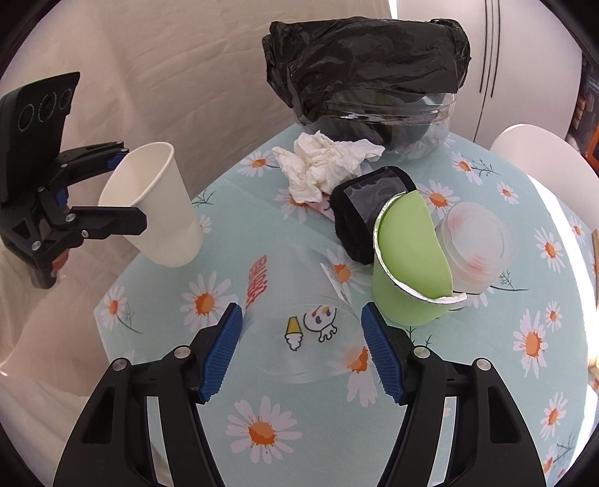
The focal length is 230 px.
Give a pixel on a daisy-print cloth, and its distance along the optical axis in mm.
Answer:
(270, 431), 137 mm

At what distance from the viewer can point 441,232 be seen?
5.13 inches

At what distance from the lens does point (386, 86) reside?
152 mm

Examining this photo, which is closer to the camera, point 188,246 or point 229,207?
point 188,246

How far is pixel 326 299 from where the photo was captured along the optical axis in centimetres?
10.0

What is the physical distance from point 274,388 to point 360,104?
26.1cm

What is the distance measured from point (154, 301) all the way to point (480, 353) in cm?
33.0

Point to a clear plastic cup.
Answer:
(300, 318)

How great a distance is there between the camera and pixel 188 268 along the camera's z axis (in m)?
0.23

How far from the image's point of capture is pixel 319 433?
0.13m

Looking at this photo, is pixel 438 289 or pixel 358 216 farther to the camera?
pixel 358 216

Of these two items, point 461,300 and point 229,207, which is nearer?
point 461,300

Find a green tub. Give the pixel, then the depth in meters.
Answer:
[408,270], 0.105 meters

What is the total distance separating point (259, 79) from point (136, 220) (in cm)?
54.1

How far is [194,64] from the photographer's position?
323mm

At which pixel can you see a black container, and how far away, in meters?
(363, 210), 0.169 meters

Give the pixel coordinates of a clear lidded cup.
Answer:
(476, 247)

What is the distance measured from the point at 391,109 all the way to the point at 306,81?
0.09 metres

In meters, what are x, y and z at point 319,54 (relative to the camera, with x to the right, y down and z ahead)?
(0.018, -0.171, 0.149)

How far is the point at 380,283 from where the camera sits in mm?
138

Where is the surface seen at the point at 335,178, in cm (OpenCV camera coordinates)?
(3.2, -6.2, 19.5)

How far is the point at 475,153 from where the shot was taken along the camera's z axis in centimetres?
26.0
